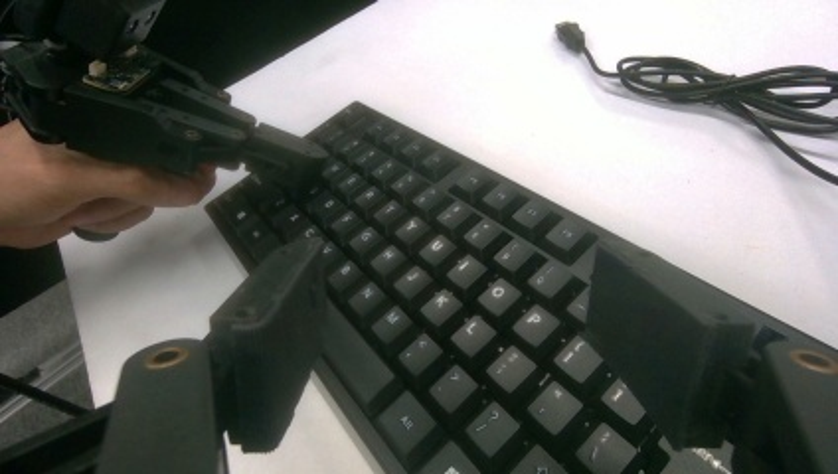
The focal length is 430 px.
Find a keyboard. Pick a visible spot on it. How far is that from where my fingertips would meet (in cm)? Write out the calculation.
Where the fingertips would meet: pixel (452, 262), depth ≈ 11.2 cm
Keyboard: pixel (475, 390), depth ≈ 14.8 cm
Ahead = object depth - fingertip depth = 14.8 - 11.2 = 3.6 cm
Right of the fingertips ≈ 1.1 cm
Down from the fingertips ≈ 4.6 cm
Straight-line distance = sqrt(ahead^2 + right^2 + down^2) = sqrt(3.6^2 + 1.1^2 + 4.6^2) = 5.9 cm
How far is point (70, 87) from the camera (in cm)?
18.2
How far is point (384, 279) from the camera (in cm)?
19.3
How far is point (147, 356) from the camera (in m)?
0.063
